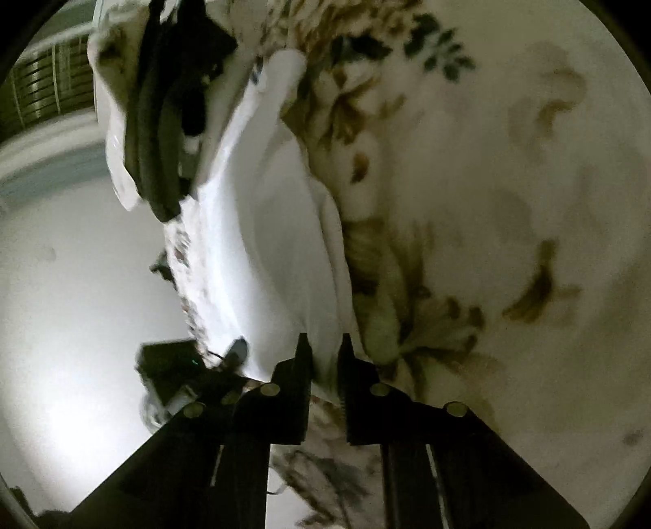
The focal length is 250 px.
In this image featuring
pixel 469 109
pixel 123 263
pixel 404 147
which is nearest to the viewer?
pixel 469 109

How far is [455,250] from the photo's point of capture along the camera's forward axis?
0.274 ft

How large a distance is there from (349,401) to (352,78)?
0.463 feet

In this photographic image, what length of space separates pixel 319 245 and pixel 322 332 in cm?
4.1

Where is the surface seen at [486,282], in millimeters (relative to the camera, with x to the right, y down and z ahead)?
(58, 2, 76)

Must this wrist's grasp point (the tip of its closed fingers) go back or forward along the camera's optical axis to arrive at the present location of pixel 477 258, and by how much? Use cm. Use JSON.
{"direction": "back", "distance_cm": 5.2}

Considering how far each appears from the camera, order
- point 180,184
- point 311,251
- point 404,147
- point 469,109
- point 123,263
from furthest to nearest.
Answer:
1. point 123,263
2. point 180,184
3. point 311,251
4. point 404,147
5. point 469,109

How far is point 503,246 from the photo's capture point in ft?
0.223

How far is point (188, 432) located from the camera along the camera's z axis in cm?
5.7

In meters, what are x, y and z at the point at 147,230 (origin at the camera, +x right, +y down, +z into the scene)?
(-1.442, -0.382, 1.635)

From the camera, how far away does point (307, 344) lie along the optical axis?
11.9cm

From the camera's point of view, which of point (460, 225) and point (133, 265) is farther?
point (133, 265)

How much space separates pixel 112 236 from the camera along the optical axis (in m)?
1.459

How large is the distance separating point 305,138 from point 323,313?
103mm

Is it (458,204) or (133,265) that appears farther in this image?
(133,265)

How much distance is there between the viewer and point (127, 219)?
1533 mm

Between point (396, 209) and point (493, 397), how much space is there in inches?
3.51

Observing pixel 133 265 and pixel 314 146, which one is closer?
pixel 314 146

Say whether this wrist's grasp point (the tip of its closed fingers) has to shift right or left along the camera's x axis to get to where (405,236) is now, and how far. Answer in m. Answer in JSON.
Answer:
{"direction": "right", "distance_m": 0.032}

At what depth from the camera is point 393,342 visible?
4.48 inches

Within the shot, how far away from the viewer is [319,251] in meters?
0.119

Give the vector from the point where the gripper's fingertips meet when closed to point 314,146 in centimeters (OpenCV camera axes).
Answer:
(-0.7, -11.1, 0.0)

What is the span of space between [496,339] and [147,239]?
219.2 cm

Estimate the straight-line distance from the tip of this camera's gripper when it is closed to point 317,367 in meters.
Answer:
0.017

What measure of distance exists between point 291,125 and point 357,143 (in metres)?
0.052

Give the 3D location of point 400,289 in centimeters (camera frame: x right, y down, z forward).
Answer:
(3.3, 0.6, 10.7)

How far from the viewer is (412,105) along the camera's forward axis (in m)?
0.079
